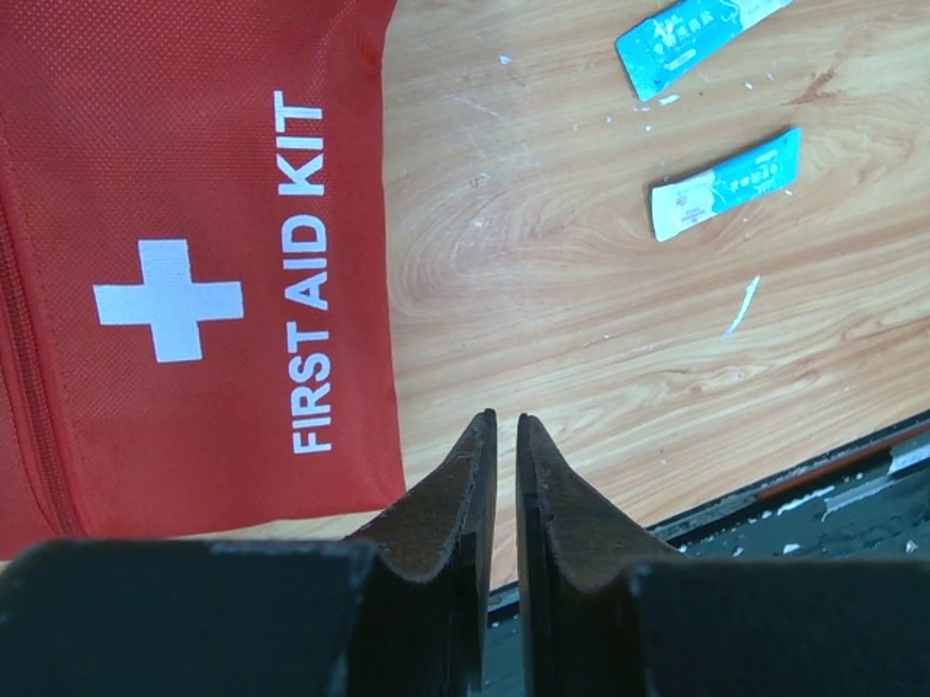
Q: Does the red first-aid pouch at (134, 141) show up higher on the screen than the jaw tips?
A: Yes.
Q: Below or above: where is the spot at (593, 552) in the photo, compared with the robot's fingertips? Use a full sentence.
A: The spot at (593, 552) appears below the robot's fingertips in the photo.
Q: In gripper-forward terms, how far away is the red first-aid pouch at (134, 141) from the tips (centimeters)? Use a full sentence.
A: In the gripper's forward direction, the gap from the tips to the red first-aid pouch at (134, 141) measures 5.8 cm.
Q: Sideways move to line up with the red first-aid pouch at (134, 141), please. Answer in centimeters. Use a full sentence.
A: Taken left-right from the claw, the red first-aid pouch at (134, 141) is located 9.3 cm left.
